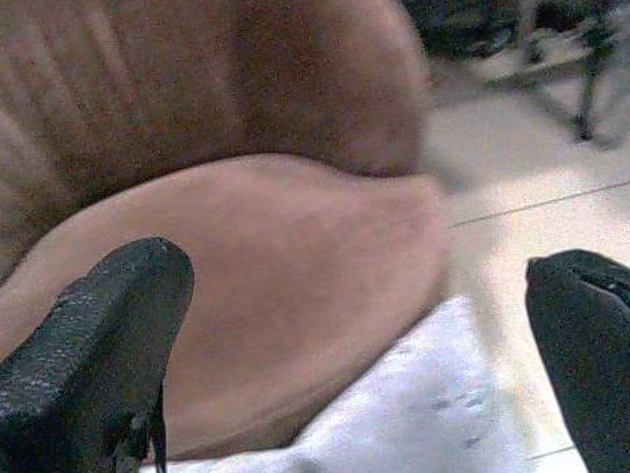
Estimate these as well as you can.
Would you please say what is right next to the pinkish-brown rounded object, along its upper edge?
A darker brown, rounded, soft-looking object is next to it.

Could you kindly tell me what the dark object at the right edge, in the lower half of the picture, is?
It appears to be one of the gripper's black fingers.

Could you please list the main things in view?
Two cushion-like objects, white material, gripper fingers, pale floor

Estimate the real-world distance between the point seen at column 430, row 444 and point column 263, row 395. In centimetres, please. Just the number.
17.9

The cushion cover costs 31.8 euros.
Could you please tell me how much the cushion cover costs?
31.8 euros

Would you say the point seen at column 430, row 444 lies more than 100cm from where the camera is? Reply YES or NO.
NO

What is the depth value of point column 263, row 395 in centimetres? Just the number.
56.4

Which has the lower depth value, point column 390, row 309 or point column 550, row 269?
point column 550, row 269

